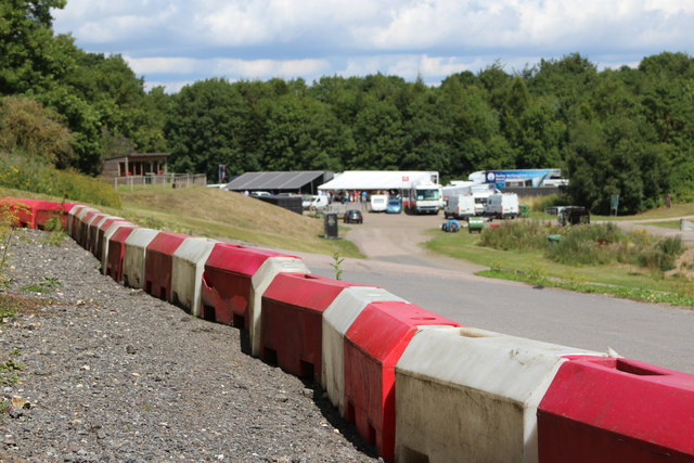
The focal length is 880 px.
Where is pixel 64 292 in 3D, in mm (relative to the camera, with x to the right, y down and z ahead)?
(-4162, 895, 12992)

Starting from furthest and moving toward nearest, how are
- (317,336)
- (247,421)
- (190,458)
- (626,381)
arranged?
(317,336) → (247,421) → (190,458) → (626,381)

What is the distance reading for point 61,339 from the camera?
9227mm

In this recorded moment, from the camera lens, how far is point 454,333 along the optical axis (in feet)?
20.7

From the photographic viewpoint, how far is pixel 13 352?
809 centimetres

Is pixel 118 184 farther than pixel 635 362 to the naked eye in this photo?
Yes

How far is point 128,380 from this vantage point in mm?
7980

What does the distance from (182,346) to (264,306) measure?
1.05m

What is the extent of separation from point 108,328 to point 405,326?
510cm

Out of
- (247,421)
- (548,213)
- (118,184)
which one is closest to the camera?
(247,421)

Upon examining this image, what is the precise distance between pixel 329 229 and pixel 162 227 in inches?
984

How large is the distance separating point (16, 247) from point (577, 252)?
92.7 feet

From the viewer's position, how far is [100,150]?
60281 mm

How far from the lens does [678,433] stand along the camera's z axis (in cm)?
387

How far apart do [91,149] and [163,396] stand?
2134 inches

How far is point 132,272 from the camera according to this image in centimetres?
1481

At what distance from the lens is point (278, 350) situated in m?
9.45

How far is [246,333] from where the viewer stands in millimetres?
11141

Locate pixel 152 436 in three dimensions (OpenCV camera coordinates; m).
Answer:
(-1.40, 1.48, 6.36)

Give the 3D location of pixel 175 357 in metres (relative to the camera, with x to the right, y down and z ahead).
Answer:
(-1.82, 1.33, 9.32)

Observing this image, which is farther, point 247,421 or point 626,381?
point 247,421

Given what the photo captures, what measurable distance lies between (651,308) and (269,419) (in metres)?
12.1
